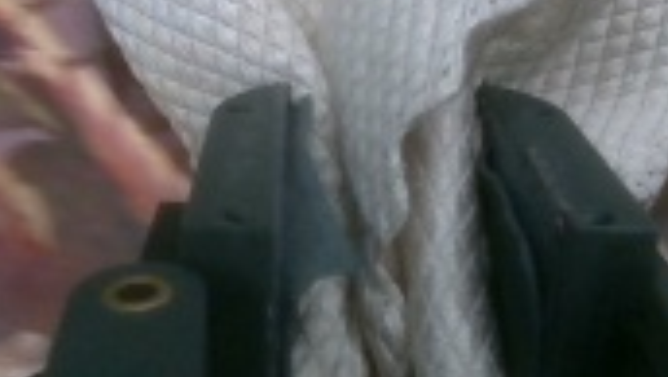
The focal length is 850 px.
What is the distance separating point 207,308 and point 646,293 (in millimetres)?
36

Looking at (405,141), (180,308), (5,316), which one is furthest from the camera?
(5,316)

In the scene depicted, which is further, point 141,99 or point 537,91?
point 141,99

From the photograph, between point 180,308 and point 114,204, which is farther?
point 114,204

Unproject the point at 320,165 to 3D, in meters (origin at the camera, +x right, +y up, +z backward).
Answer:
(-0.002, 0.003, -0.091)

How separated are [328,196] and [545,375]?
0.090ft

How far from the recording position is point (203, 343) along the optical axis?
0.062 meters

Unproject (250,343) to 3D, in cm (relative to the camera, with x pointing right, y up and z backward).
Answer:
(-0.7, -1.3, -7.1)

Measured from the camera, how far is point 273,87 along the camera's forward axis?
0.301 ft

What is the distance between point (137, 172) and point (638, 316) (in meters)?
0.070

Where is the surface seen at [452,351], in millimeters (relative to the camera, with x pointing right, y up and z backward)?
(11, -15, -82)

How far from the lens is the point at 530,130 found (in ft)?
0.281

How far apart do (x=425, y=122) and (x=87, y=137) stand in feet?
0.179

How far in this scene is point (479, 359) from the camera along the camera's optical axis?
82mm

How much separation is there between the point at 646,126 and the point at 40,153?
0.261ft

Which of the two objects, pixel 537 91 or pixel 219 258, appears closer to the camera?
pixel 219 258

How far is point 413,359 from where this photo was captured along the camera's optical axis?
3.31 inches

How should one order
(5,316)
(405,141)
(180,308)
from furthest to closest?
(5,316) > (405,141) > (180,308)

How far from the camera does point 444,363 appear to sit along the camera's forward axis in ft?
0.268

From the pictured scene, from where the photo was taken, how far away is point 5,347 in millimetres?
107

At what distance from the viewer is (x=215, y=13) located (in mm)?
93

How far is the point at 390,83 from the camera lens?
86 mm

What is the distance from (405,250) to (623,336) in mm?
22
